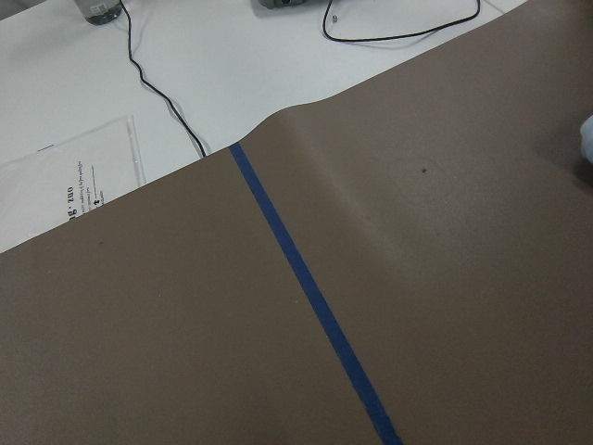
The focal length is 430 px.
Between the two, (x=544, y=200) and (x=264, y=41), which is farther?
(x=264, y=41)

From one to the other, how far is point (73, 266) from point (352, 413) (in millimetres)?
245

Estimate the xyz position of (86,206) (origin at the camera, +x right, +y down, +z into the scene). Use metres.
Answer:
(-0.253, -0.023, 0.518)

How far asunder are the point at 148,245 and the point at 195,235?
0.04m

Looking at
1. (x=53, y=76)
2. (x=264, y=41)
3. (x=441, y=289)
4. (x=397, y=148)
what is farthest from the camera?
(x=53, y=76)

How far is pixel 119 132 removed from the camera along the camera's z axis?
583mm

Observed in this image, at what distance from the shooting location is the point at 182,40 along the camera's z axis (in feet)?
2.21

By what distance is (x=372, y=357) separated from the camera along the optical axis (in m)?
0.27

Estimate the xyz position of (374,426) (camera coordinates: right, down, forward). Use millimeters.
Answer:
(45, 115, 246)

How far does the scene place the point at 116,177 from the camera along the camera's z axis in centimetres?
53.7

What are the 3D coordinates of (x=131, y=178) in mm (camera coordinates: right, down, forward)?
(-204, -58, 532)

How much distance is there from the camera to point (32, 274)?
35.0cm

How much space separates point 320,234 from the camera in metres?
0.32

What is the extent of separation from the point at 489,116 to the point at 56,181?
1.668 feet

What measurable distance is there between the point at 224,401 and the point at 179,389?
0.107 ft

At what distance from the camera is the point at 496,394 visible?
0.24 meters

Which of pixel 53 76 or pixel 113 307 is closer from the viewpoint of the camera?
pixel 113 307

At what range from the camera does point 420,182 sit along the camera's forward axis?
0.33 meters

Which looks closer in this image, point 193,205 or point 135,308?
point 135,308

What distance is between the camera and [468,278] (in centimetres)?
28.2

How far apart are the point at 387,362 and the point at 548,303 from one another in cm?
10.6

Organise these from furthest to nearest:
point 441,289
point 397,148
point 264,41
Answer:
point 264,41, point 397,148, point 441,289

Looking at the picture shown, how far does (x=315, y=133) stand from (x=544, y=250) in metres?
0.20
